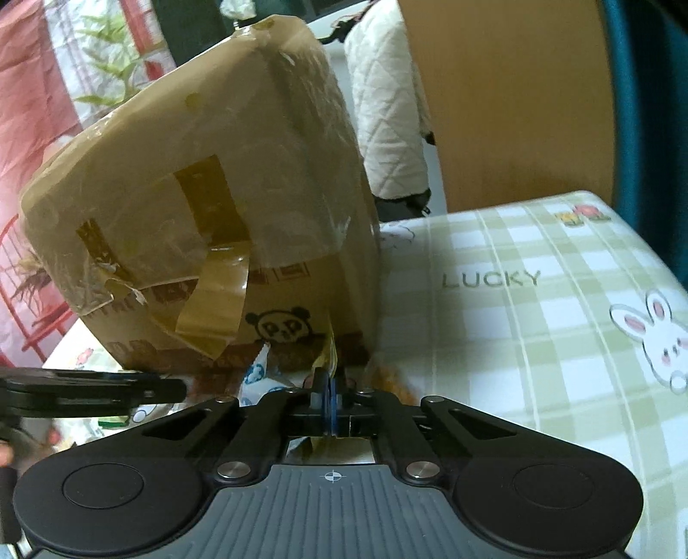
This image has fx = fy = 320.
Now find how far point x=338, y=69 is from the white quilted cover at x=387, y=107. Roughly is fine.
I'd say 788 millimeters.

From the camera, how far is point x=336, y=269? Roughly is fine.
I'd say 190 millimeters.

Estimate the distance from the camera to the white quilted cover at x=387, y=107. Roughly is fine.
I'd say 626 millimeters.

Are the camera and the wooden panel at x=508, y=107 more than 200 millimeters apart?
yes

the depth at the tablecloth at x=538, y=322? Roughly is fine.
The tablecloth at x=538, y=322 sits about 218 millimeters away.

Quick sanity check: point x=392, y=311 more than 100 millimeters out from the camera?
yes

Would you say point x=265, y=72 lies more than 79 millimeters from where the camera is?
yes

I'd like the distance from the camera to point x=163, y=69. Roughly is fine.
841 millimeters.

